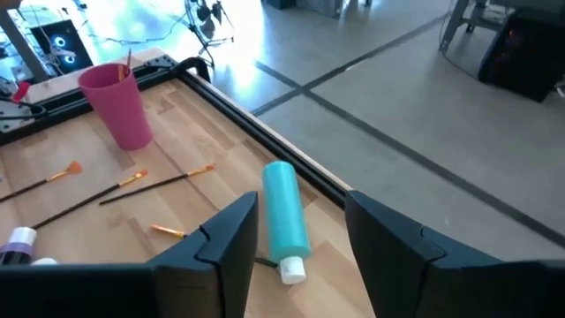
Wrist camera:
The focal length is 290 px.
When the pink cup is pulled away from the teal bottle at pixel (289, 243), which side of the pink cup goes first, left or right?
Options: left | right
left
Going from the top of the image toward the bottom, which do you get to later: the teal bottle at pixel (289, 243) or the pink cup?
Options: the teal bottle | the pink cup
the teal bottle
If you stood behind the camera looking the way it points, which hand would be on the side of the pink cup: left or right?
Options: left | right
left
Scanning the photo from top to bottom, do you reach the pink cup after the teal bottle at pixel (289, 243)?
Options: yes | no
no
